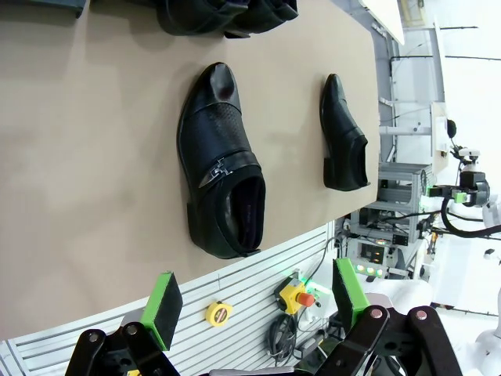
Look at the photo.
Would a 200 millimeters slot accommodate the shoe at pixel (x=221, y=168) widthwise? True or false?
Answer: True.
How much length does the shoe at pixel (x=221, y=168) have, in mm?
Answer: Measured along its longest side, the shoe at pixel (x=221, y=168) is about 260 millimeters.
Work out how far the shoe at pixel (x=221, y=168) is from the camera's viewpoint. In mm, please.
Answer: The distance from the camera to the shoe at pixel (x=221, y=168) is 345 millimeters.
